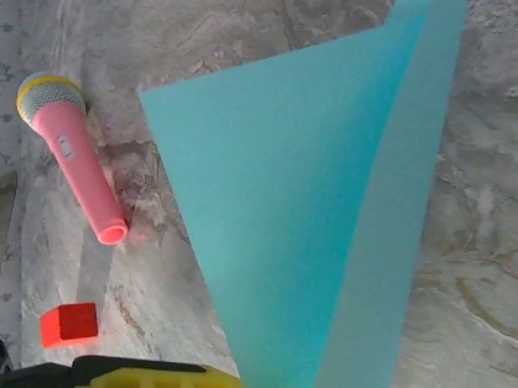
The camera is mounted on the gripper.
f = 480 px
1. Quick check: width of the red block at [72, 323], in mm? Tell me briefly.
The breadth of the red block at [72, 323] is about 34 mm.
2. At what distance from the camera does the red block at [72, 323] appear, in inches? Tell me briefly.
The estimated depth of the red block at [72, 323] from the camera is 15.7 in.
